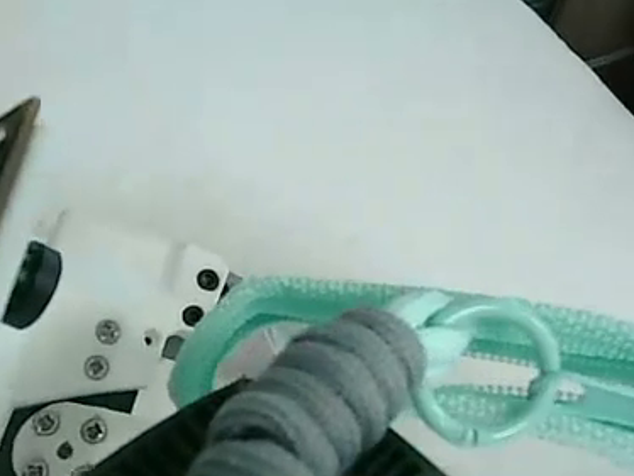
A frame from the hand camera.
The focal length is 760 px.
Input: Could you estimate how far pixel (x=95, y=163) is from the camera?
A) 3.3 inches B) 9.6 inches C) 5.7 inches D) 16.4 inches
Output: D) 16.4 inches
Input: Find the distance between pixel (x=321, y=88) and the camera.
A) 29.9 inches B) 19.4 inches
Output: B) 19.4 inches
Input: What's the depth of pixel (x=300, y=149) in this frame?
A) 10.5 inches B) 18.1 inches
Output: B) 18.1 inches
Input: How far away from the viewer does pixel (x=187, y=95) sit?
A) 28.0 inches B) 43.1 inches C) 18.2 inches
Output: C) 18.2 inches
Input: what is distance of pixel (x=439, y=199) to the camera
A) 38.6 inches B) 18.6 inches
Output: B) 18.6 inches
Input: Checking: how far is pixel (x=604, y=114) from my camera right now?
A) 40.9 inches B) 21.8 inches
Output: B) 21.8 inches
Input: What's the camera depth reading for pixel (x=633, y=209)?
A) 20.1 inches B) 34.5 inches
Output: A) 20.1 inches
